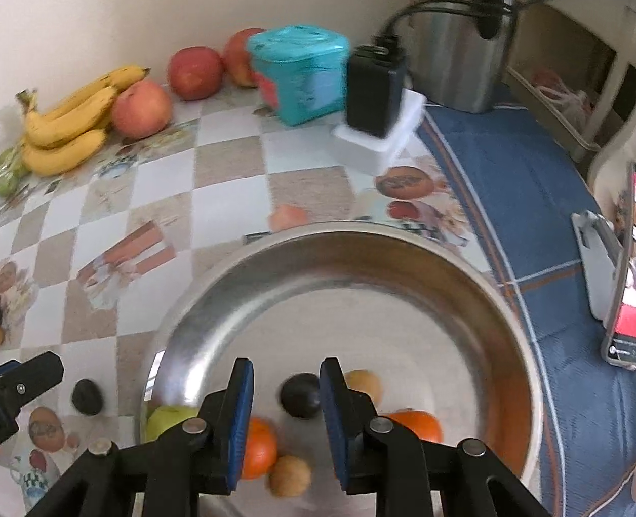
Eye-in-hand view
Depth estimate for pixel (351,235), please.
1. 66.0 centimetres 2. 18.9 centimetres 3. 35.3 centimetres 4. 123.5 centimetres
2

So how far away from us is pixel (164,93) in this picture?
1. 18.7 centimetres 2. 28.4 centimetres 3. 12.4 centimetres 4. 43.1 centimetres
2

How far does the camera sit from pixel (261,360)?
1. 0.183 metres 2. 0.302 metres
1

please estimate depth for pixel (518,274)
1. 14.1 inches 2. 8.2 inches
2

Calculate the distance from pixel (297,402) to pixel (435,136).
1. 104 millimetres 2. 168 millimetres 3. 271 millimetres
3

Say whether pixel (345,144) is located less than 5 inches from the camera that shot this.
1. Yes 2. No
2

